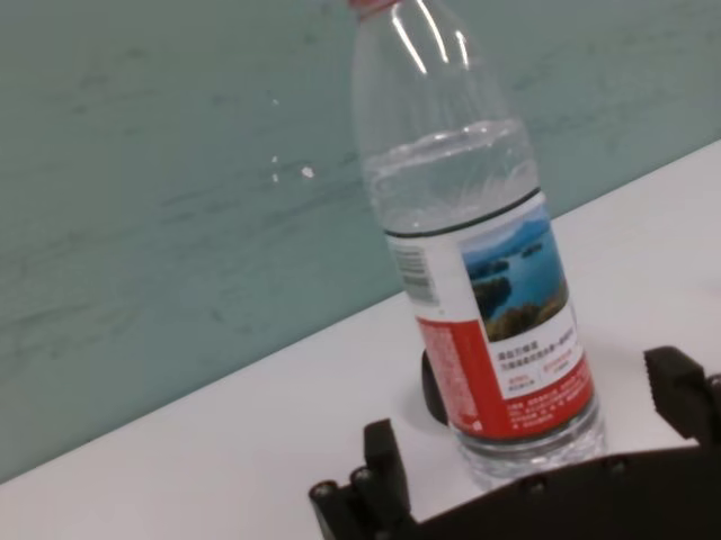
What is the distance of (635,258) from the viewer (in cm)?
48.9

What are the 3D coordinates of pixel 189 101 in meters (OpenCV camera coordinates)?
(-0.127, -0.128, 0.483)

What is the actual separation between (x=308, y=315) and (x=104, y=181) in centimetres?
18.2

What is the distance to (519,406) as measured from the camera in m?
0.258

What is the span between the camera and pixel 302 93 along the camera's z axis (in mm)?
516

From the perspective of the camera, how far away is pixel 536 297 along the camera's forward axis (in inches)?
9.75

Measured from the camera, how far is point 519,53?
0.585 m

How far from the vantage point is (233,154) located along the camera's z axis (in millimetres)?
502

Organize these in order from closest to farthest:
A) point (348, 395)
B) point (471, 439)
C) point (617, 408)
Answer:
point (471, 439), point (617, 408), point (348, 395)

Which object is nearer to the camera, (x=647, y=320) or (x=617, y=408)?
(x=617, y=408)

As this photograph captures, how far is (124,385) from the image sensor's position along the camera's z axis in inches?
19.58

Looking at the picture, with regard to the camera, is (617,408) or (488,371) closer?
(488,371)

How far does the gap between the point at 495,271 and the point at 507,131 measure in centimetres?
4.9

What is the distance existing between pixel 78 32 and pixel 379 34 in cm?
29.7

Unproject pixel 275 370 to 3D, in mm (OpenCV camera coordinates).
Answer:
(-70, 66, 507)

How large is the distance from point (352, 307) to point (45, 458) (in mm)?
251

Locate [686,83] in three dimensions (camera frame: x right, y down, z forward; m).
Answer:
(0.310, -0.194, 0.667)

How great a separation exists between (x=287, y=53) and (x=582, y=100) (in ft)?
0.918

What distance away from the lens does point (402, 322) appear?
51.5 cm

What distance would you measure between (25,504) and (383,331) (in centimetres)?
26.3

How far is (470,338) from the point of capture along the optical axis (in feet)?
0.828

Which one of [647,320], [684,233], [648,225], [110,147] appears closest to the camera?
[647,320]

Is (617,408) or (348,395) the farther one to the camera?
(348,395)
